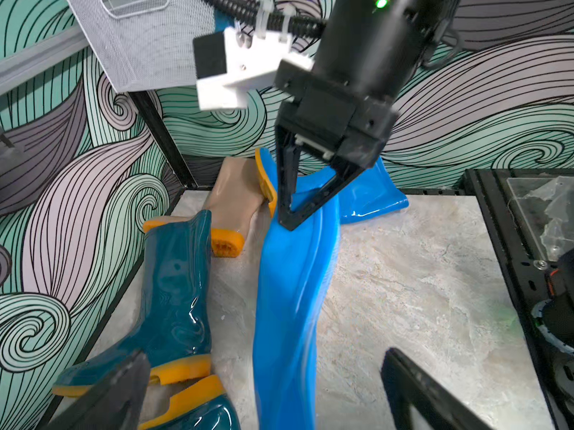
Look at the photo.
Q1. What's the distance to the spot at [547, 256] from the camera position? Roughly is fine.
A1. 43 centimetres

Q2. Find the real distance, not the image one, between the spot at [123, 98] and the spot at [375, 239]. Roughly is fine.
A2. 63 centimetres

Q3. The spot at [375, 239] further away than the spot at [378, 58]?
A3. yes

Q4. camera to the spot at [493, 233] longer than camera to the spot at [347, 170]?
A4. yes

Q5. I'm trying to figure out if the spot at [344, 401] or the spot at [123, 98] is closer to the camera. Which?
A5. the spot at [344, 401]

